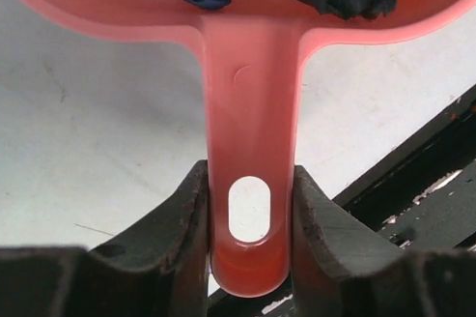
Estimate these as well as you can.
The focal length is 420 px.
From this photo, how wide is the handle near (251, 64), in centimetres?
2.5cm.
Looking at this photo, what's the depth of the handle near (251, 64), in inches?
4.5in.
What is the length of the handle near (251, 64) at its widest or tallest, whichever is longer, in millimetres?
81mm.
